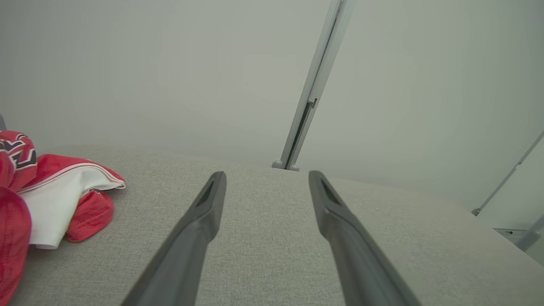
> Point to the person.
I don't see any person in this image.
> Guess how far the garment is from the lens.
The depth is 19.6 cm.
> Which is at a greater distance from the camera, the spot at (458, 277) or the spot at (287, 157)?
The more distant is the spot at (287, 157).
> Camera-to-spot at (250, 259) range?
Somewhere near 25.1 cm.
